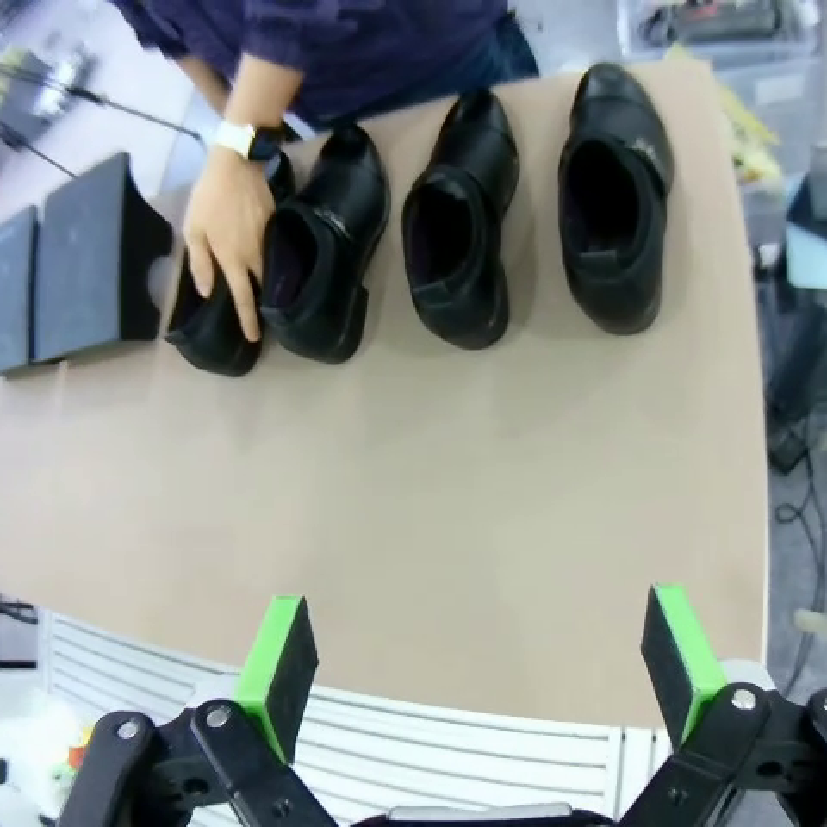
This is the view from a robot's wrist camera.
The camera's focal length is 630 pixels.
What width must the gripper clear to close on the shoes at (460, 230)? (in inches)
Roughly 3.2 in.
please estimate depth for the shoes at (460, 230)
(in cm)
Roughly 50.3 cm.
